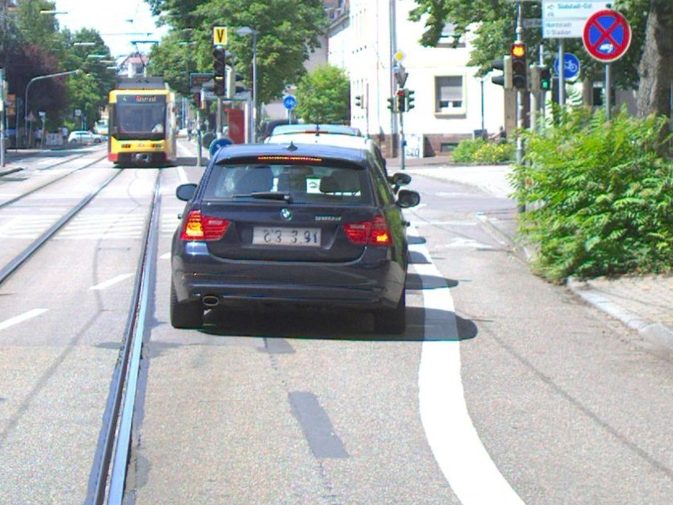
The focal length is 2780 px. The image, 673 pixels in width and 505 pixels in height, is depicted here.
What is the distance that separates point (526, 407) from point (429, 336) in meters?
5.14

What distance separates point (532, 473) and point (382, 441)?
1.21 metres

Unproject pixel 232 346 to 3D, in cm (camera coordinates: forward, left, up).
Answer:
(1949, 73, -65)

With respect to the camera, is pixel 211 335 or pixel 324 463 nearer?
pixel 324 463

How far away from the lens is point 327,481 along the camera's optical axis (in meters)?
12.0

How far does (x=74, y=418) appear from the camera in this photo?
47.8ft

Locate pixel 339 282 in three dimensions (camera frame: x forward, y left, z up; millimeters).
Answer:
(19972, -25, -208)

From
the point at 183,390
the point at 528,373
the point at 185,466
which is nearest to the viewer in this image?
the point at 185,466

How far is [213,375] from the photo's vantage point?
1726 cm

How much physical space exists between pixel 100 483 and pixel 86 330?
29.2 ft

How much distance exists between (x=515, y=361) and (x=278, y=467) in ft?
21.1

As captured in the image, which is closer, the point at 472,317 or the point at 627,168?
the point at 472,317

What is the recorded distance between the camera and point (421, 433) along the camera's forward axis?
14.0 m

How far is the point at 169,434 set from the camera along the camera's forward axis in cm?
1393

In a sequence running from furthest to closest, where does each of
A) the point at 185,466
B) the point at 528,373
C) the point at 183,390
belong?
the point at 528,373 > the point at 183,390 > the point at 185,466

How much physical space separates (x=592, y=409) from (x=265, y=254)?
4820 mm

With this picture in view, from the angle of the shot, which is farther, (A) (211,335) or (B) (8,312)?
(B) (8,312)

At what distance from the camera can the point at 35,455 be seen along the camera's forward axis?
12858mm

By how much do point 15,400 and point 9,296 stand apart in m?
9.65

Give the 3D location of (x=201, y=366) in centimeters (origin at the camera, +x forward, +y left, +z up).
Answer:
(1780, 86, -73)

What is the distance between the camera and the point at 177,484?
11962 millimetres

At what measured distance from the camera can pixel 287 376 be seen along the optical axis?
1717 centimetres

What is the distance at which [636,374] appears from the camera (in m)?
18.4
